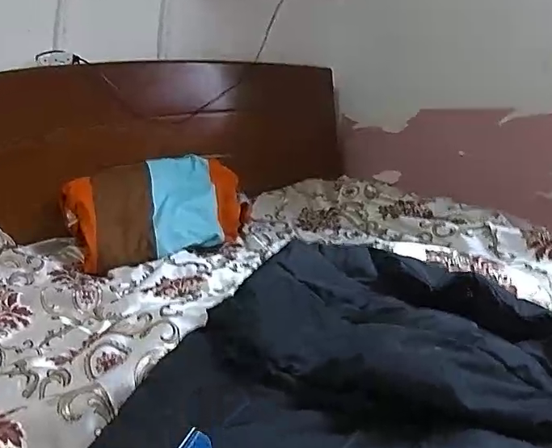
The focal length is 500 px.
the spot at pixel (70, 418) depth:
0.449 m
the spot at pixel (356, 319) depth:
0.530 m
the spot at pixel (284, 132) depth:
1.698 m
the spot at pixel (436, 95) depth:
1.547 m
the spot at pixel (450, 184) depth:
1.542 m
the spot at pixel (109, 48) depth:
1.390 m
